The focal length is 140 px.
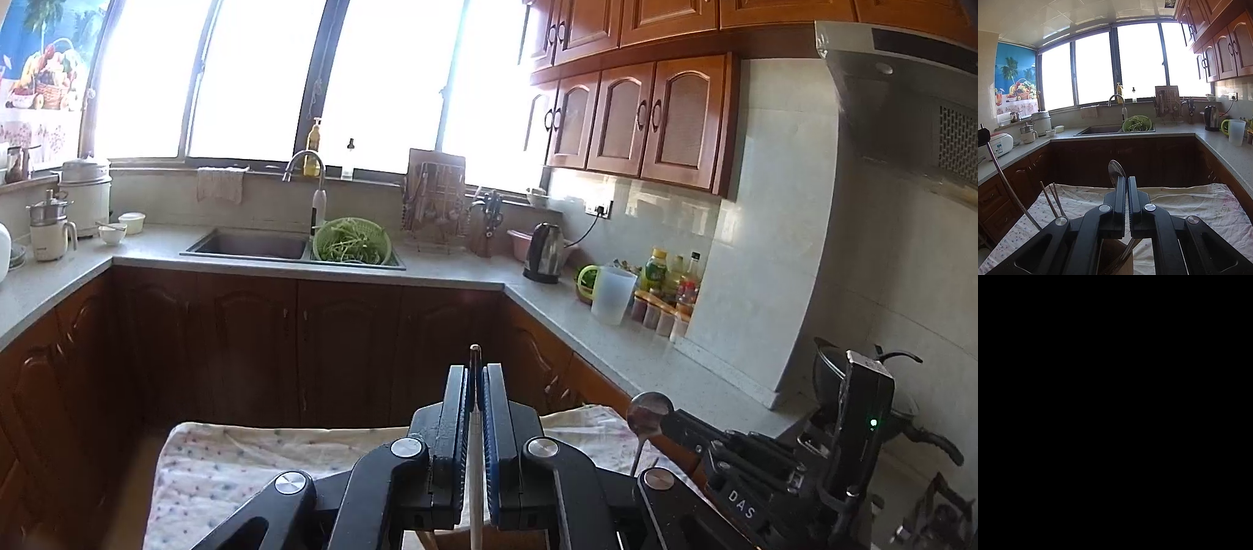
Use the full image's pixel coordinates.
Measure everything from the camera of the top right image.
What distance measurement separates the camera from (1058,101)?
2103 millimetres

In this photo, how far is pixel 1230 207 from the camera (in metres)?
0.31

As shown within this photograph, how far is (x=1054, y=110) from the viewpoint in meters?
2.05

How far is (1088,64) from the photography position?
1.85 meters

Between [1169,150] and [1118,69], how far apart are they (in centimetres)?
128.0

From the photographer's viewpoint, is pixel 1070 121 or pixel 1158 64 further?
pixel 1070 121

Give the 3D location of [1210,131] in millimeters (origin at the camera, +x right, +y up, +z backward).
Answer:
(820, 56, -1016)

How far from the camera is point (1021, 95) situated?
5.504 feet

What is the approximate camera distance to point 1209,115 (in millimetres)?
1023

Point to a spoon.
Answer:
(1116, 170)

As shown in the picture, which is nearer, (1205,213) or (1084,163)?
(1205,213)

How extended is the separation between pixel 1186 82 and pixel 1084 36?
1625 mm

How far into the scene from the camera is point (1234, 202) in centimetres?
32.1

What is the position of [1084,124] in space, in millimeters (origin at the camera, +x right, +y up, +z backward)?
(-412, 179, -1860)

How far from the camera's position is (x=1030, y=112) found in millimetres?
1884

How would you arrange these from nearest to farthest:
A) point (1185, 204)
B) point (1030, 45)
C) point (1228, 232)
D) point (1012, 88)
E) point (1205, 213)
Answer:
point (1228, 232)
point (1205, 213)
point (1185, 204)
point (1012, 88)
point (1030, 45)

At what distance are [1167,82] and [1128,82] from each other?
51.2 cm

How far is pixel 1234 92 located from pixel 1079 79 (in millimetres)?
2037
